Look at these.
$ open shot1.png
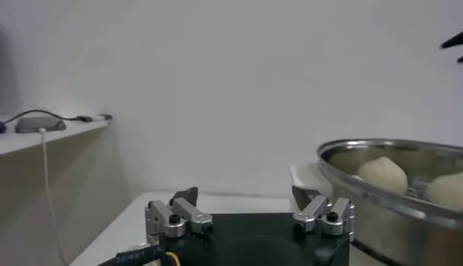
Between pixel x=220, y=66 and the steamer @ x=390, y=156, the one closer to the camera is the steamer @ x=390, y=156.
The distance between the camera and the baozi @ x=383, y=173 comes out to 0.37 meters.
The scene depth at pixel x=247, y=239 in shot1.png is 0.14 meters.
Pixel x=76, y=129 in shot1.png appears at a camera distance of 0.55 meters.
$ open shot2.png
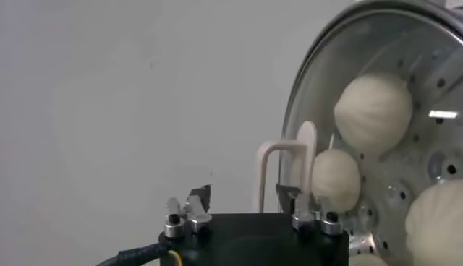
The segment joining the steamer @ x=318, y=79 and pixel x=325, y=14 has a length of 0.30 meters.
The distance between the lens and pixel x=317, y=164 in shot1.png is 0.33 meters.
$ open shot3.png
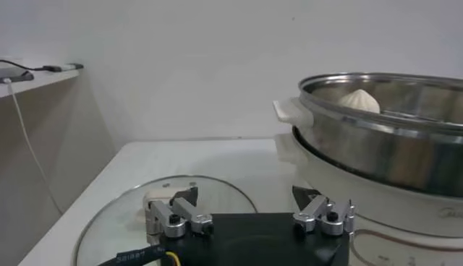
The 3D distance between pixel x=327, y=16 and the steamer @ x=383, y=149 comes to 0.47 meters.
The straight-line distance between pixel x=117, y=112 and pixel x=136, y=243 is 0.43 meters.
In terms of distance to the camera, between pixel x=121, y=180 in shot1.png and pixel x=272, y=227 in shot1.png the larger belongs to pixel x=121, y=180 in shot1.png.
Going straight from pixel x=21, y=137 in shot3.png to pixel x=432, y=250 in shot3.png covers 0.97 meters.
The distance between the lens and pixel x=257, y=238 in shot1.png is 0.15 meters.
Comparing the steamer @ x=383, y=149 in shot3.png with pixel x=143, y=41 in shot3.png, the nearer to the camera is the steamer @ x=383, y=149 in shot3.png.
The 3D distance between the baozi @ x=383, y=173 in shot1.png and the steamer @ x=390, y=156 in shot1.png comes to 0.08 meters.
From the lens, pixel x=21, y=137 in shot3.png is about 0.71 meters away.
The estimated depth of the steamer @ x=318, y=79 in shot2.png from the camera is 0.27 meters.
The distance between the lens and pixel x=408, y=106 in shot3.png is 0.43 meters.
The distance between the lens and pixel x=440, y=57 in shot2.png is 0.17 meters.
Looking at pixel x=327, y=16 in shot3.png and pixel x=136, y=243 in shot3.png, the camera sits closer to pixel x=136, y=243 in shot3.png.
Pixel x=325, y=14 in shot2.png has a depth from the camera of 0.49 meters.
